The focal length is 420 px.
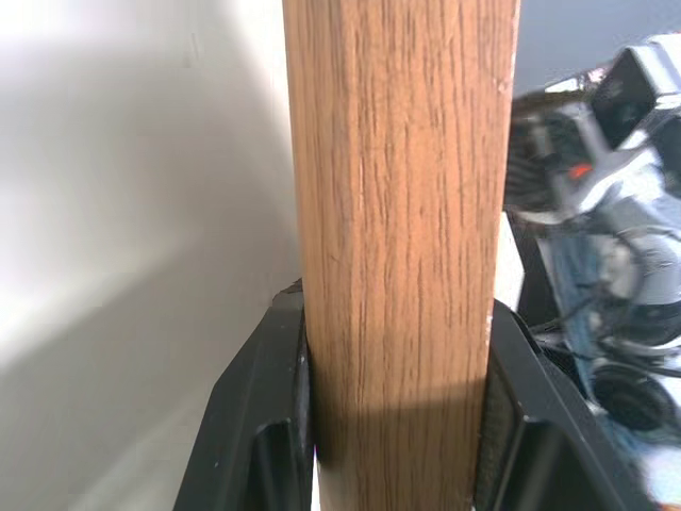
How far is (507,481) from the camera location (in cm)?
5.9

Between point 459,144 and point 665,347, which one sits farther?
point 665,347

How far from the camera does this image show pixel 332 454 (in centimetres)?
6.9

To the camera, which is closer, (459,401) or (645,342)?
(459,401)

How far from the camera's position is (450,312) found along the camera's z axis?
6.0 cm

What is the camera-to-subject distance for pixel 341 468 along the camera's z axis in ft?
0.23

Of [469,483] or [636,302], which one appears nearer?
[469,483]

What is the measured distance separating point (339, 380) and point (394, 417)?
10mm

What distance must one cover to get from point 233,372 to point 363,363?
0.02 metres

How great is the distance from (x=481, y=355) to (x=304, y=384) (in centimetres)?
2.7

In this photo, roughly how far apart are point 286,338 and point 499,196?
39mm

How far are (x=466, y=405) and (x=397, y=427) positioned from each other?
11 mm

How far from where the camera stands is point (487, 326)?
0.06 meters

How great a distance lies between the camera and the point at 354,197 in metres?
0.06

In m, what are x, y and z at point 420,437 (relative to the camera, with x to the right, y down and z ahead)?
(0.012, 0.028, 0.065)

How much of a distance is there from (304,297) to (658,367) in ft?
1.14

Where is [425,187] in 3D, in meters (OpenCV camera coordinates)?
(0.011, -0.009, 0.056)

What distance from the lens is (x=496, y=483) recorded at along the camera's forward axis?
0.06 metres

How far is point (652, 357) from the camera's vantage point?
306mm

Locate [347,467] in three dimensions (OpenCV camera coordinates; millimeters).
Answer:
(1, 34, 67)

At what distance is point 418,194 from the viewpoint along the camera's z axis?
0.06 m
